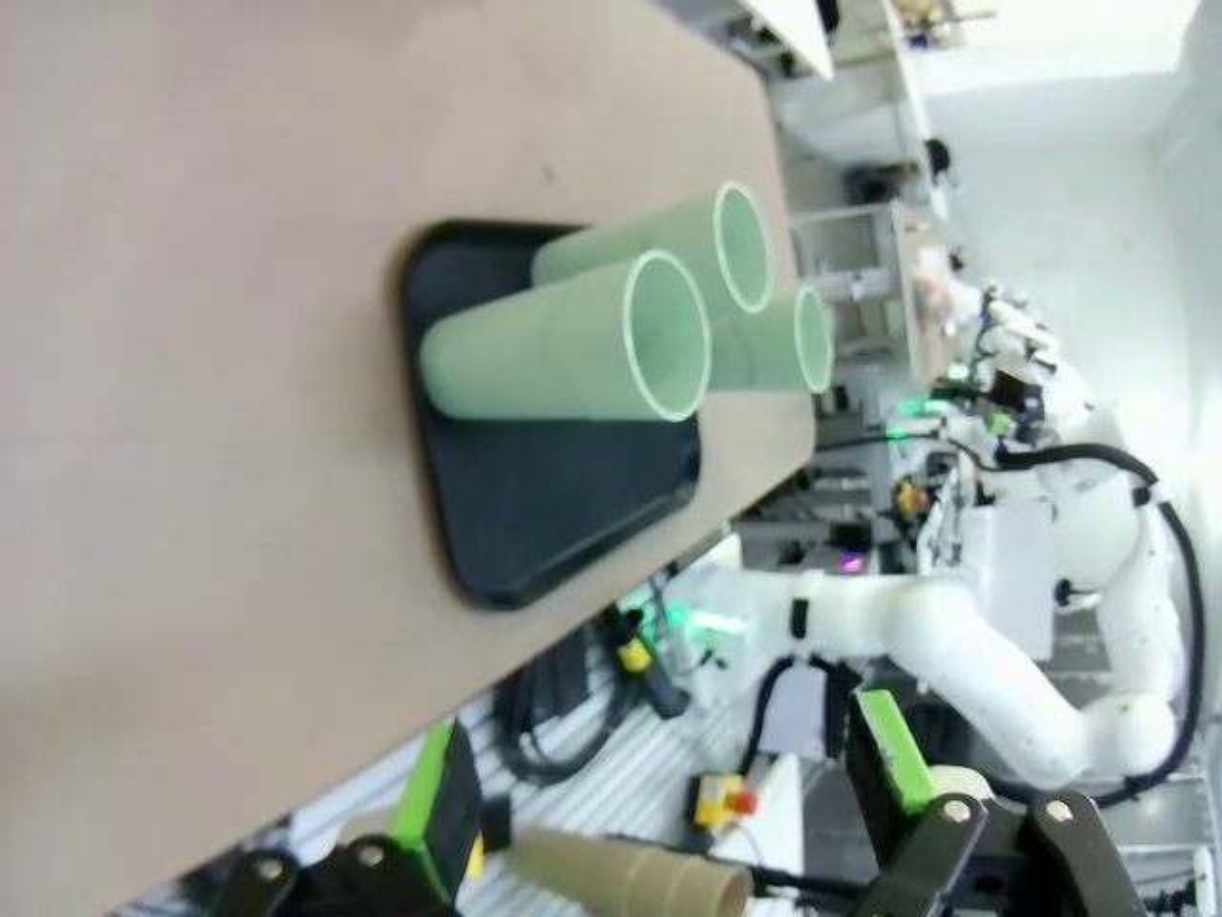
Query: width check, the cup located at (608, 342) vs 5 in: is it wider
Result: nope
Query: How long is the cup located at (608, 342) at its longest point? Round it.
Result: approximately 17 cm
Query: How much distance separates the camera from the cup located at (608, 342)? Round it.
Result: approximately 32 cm
